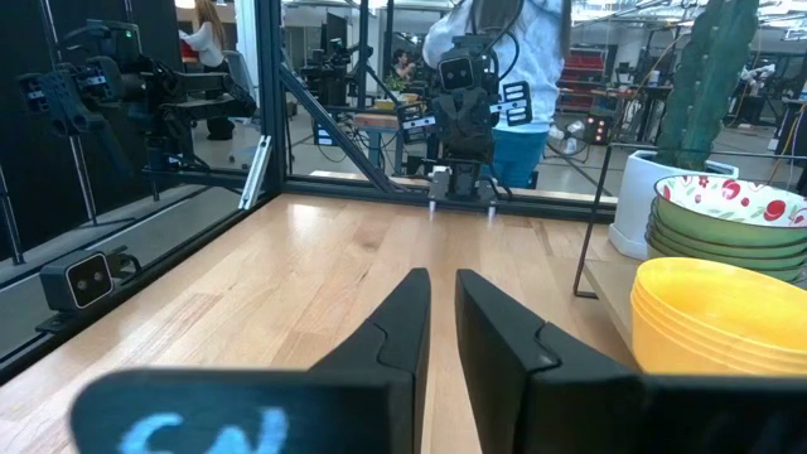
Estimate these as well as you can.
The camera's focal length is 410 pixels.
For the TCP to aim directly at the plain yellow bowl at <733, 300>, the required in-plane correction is twenty-four centimetres right and ten centimetres down.
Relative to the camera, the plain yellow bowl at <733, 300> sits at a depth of thirty-one centimetres.
